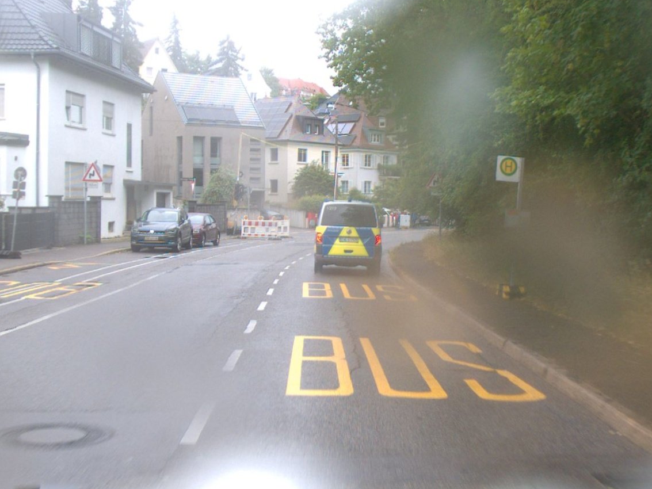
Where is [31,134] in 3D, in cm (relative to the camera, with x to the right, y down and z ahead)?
(-1206, -430, 3821)

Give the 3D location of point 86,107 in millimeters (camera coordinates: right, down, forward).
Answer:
(-10869, -5924, 42205)

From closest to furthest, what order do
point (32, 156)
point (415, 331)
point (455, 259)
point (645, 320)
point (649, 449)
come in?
point (649, 449)
point (645, 320)
point (415, 331)
point (455, 259)
point (32, 156)

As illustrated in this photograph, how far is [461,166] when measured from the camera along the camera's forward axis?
26.7 meters

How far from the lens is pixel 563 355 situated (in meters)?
9.86

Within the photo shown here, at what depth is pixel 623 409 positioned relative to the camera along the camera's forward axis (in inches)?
282

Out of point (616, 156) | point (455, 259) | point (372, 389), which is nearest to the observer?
point (372, 389)

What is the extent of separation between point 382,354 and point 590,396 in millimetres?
3251

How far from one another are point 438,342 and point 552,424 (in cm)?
470

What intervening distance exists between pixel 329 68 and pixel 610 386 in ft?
125

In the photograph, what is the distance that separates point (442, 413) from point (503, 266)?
43.3 ft

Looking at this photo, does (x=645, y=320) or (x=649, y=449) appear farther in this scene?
(x=645, y=320)

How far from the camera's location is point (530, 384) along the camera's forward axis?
355 inches

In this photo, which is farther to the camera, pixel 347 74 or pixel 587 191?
pixel 347 74

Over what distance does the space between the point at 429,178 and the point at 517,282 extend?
1776 cm

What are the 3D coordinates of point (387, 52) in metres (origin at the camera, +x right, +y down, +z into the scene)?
(2.49, -7.41, 37.33)

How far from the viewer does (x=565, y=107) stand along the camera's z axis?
49.5 ft

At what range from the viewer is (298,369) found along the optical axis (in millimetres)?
9567

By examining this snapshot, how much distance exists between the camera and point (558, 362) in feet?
30.6

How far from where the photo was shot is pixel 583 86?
16168 millimetres

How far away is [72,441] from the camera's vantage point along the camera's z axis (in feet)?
21.2

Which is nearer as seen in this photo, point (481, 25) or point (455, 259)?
point (481, 25)

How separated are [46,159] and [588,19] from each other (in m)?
29.5
